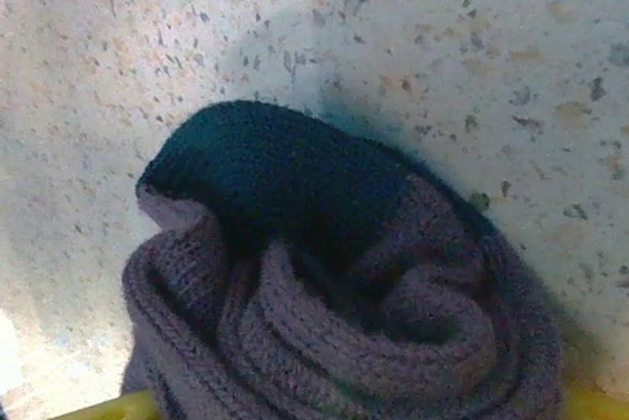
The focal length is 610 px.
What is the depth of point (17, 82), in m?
0.214
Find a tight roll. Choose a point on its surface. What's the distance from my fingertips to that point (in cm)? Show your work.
Where the fingertips would meet: at (351, 417), depth ≈ 9.3 cm
Tight roll: at (341, 326), depth ≈ 7.0 cm
Forward = object depth − fingertip depth = 7.0 − 9.3 = -2.3 cm
Right of the fingertips ≈ -0.2 cm
Down from the fingertips ≈ -1.9 cm
Distance = √(forward² + right² + down²) = √((-2.3)² + (-0.2)² + (-1.9)²) = 3.0 cm
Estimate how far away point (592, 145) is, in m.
0.077
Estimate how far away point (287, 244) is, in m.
0.085
